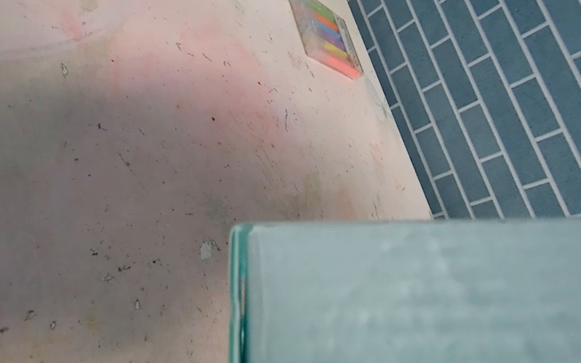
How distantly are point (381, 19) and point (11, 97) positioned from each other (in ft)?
2.46

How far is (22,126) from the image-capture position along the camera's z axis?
0.17 meters

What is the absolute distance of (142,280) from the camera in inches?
7.82

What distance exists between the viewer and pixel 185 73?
0.29 m

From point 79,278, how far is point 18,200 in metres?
0.05

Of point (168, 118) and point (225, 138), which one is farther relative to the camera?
point (225, 138)

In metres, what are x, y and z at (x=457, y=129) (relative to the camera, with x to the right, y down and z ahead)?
(0.303, -0.090, 0.723)

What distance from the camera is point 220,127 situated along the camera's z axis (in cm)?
30.1

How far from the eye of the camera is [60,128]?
188 millimetres

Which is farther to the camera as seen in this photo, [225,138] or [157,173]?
[225,138]

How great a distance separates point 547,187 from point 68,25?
2.358ft

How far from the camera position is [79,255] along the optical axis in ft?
0.57

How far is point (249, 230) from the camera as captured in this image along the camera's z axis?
0.07 metres

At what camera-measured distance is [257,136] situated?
1.107 feet

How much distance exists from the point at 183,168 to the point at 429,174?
610 mm

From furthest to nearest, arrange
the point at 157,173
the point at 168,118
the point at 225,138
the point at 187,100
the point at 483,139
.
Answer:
the point at 483,139
the point at 225,138
the point at 187,100
the point at 168,118
the point at 157,173

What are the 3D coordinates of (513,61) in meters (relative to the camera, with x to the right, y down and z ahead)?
(0.371, -0.190, 0.673)

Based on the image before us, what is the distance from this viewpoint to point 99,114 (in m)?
0.21

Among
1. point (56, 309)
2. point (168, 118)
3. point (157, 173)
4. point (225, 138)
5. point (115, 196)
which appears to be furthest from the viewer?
point (225, 138)

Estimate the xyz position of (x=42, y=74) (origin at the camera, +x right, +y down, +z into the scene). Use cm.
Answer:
(-14.2, -5.7, 19.0)

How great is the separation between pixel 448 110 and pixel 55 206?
70.6cm

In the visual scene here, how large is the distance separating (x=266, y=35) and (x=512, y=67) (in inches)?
18.66

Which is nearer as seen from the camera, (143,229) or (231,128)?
(143,229)
